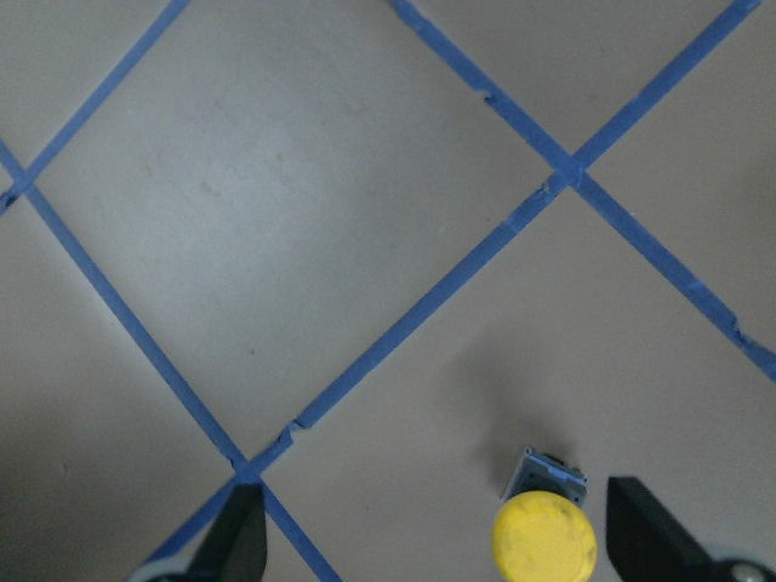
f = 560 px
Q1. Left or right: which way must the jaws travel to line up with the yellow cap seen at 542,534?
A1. right

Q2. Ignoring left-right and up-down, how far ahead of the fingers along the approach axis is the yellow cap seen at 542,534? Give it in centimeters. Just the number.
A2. 5.5

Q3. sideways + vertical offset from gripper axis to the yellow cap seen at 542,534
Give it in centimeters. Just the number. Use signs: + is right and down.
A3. [4.7, 4.3]

